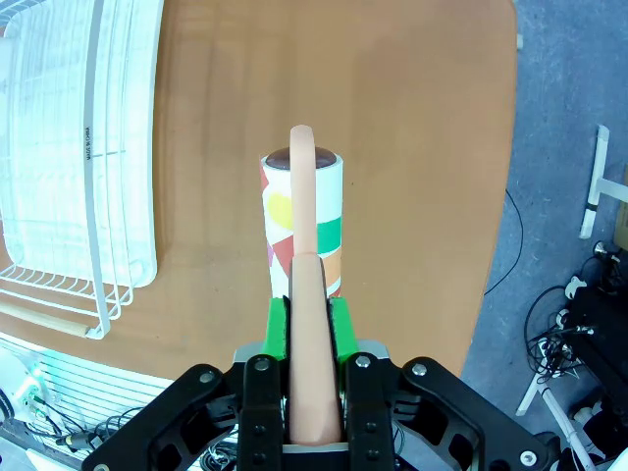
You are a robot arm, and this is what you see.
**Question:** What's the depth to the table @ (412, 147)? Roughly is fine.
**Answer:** 387 mm.

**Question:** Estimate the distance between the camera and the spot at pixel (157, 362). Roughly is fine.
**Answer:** 506 mm.

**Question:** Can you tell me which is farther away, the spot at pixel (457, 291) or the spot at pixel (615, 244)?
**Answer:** The spot at pixel (615, 244).

